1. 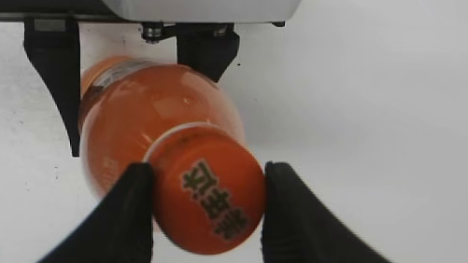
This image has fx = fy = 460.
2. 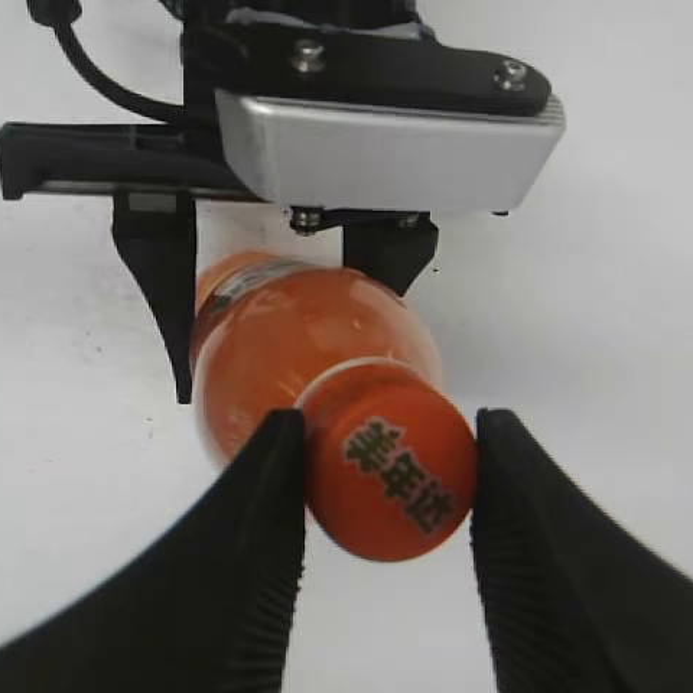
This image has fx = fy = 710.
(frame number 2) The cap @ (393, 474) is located 1.2 cm from the end effector's fingertips.
